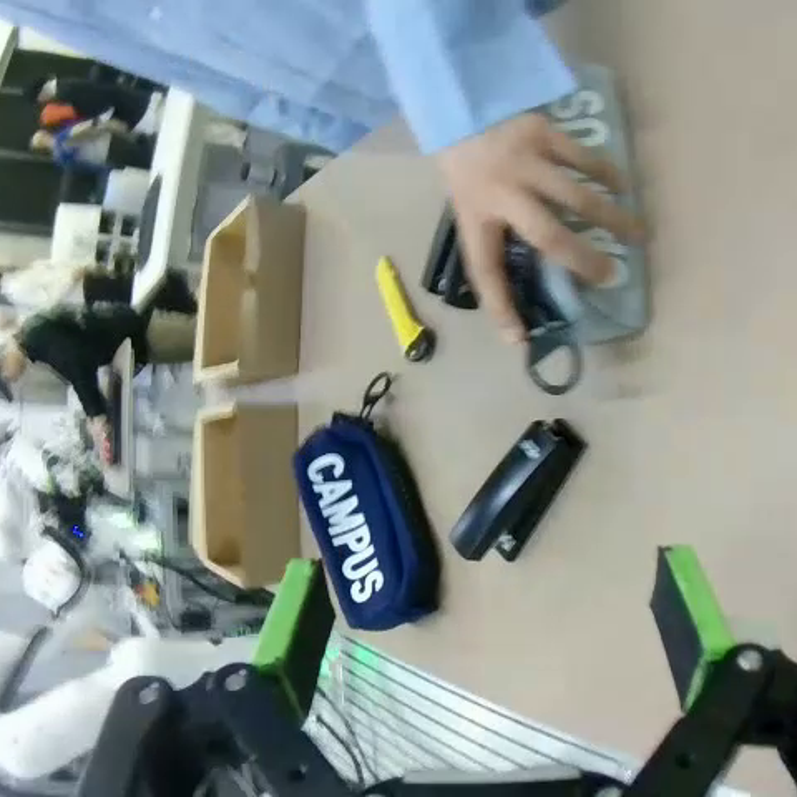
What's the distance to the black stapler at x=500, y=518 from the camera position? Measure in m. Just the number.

0.41

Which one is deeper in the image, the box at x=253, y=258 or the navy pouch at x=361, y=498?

box

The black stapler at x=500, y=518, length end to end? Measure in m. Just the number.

0.12

